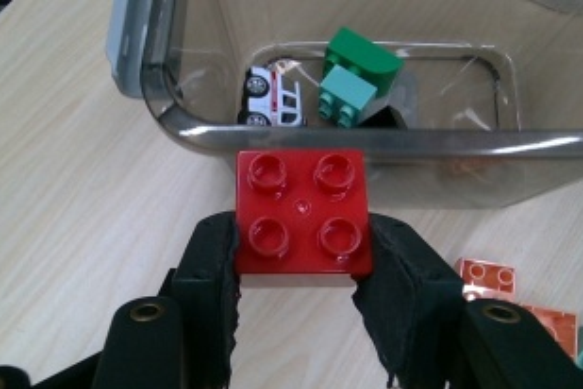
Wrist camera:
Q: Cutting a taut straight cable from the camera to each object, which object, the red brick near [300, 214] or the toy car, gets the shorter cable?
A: the red brick
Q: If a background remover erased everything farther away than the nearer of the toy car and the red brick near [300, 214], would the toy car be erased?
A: yes
